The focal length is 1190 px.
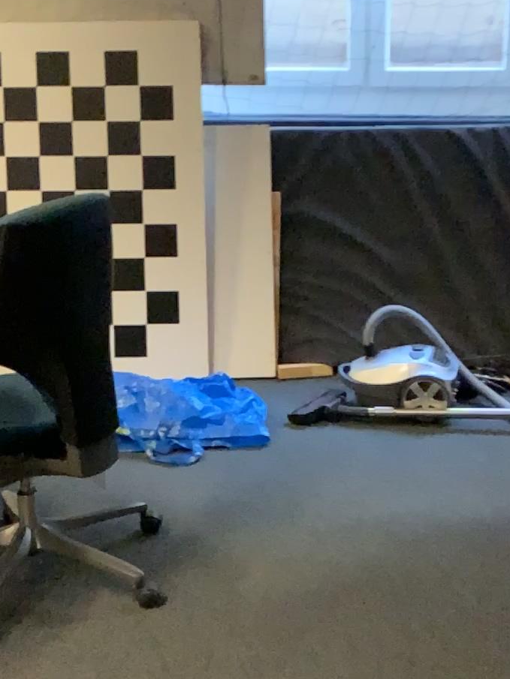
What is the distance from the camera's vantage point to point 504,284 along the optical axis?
4.37 meters

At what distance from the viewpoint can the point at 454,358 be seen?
14.3 ft

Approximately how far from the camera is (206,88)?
429 centimetres

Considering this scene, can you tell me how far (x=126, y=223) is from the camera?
4277mm

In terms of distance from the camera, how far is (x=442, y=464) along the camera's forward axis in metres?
3.59

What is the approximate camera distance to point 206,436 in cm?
374

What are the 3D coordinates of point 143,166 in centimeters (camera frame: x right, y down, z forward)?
(-39, -61, 429)

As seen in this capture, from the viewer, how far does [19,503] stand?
3.07 meters

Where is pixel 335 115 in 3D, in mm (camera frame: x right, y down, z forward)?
(303, -839, 4507)

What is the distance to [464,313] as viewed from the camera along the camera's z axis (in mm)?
4397

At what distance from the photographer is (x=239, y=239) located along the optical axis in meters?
4.37
